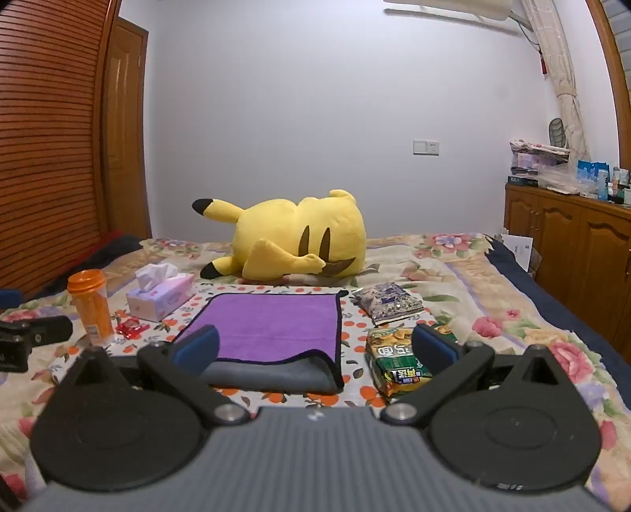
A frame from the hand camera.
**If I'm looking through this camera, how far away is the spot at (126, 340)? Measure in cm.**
46.5 centimeters.

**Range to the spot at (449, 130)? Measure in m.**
1.626 meters.

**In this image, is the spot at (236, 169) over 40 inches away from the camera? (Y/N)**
Y.

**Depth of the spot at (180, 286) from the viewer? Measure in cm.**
61.8 centimeters.

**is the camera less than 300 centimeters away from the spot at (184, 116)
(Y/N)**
Y.

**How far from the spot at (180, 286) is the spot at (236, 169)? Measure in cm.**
141.7 centimeters.

